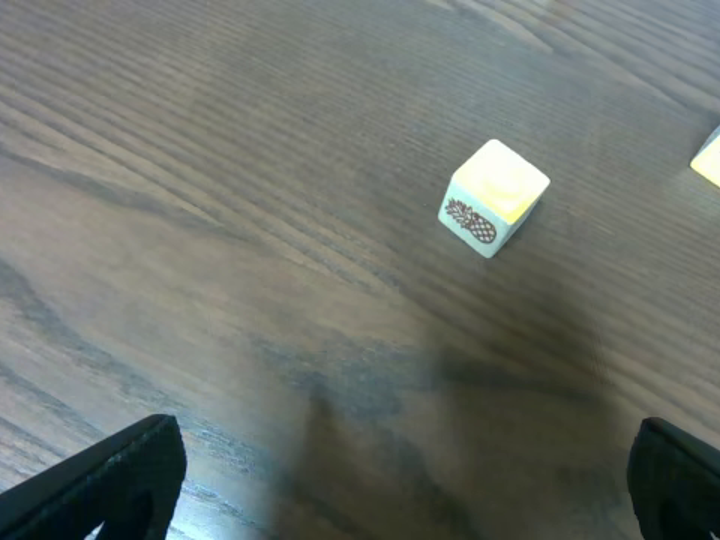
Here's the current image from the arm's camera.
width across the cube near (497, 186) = 30 millimeters
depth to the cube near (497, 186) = 184 millimeters
